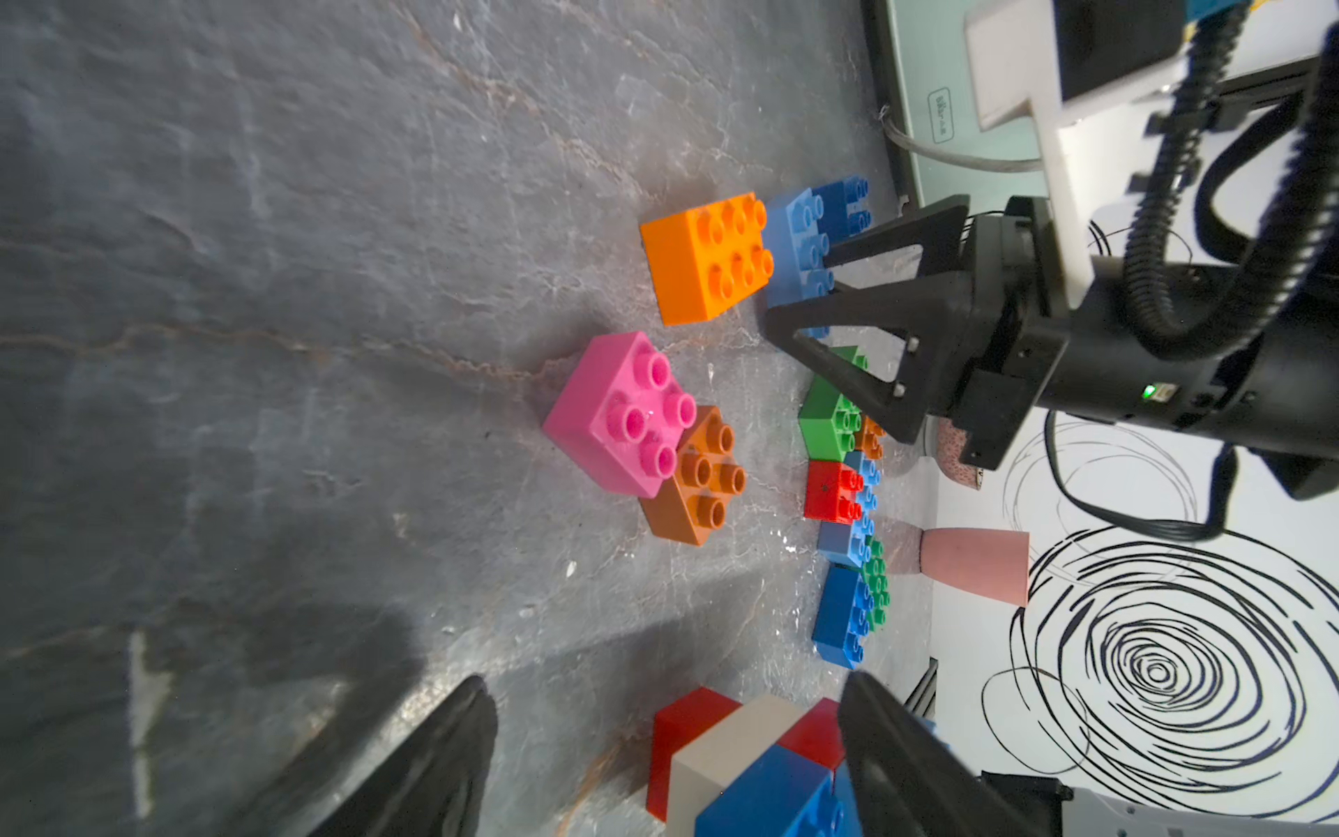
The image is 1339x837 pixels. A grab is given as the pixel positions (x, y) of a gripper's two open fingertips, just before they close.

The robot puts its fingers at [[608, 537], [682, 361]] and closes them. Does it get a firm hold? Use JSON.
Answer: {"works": true}

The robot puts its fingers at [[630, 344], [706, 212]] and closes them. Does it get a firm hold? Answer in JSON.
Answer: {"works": false, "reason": "finger_hits_object"}

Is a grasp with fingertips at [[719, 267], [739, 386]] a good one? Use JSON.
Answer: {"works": false, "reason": "finger_hits_object"}

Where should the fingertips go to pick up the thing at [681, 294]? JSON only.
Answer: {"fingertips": [[682, 173], [716, 335]]}

